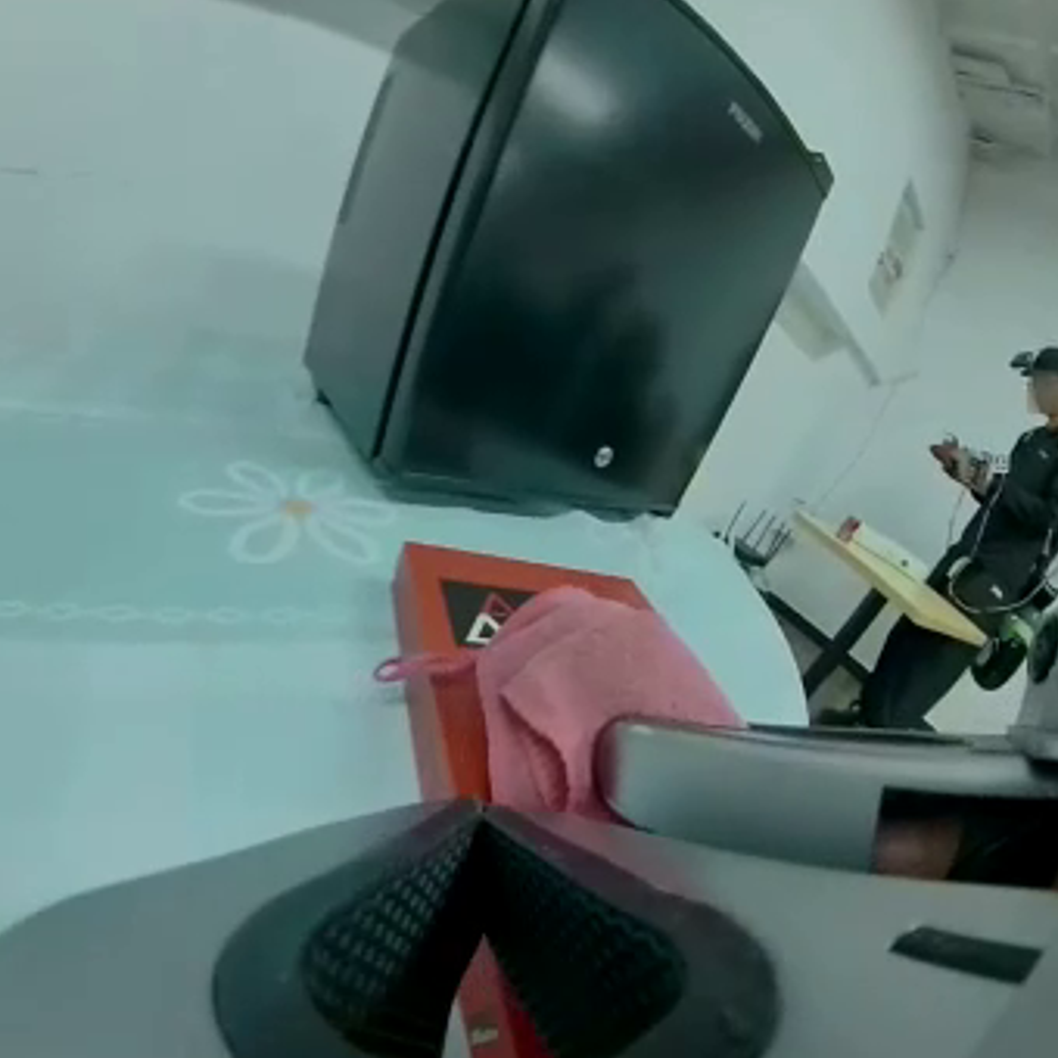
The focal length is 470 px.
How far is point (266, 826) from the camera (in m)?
0.144
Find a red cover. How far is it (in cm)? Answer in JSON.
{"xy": [455, 599], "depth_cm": 23.6}
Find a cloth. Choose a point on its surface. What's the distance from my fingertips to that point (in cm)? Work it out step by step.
Where the fingertips would meet: pixel (514, 780), depth ≈ 11.0 cm
Cloth: pixel (571, 664), depth ≈ 13.5 cm
Ahead = object depth - fingertip depth = 13.5 - 11.0 = 2.5 cm
Right of the fingertips ≈ 1.8 cm
Down from the fingertips ≈ -2.4 cm
Total distance = √(ahead² + right² + down²) = √(2.5² + 1.8² + (-2.4)²) = 3.9 cm
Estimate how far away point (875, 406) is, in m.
2.110
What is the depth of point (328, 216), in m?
0.689
